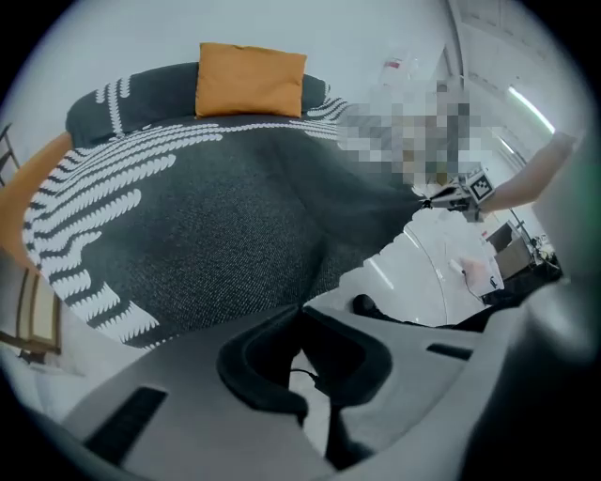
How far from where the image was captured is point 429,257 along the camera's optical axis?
79.0cm

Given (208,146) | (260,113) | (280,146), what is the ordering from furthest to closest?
(260,113)
(280,146)
(208,146)

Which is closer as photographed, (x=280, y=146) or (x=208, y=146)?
(x=208, y=146)

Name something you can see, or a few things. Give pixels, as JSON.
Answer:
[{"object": "sofa", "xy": [42, 173]}]

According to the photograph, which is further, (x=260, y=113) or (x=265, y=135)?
(x=260, y=113)

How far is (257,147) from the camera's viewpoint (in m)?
0.323

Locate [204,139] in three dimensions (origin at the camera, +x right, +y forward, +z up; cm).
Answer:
(-25.6, 28.8, 26.2)

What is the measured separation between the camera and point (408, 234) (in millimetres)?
891

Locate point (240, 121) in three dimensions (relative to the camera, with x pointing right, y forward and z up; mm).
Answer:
(-219, 413, 430)

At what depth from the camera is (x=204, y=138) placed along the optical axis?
0.291 meters

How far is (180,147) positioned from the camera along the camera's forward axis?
0.821 ft

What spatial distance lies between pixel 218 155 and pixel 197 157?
4.7 cm

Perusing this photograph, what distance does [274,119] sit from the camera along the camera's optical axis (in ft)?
1.621

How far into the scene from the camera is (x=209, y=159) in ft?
0.826

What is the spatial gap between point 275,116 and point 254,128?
0.891ft

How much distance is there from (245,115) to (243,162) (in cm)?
47.1

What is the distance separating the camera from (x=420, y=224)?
3.357 feet

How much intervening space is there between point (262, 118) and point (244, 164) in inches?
15.59
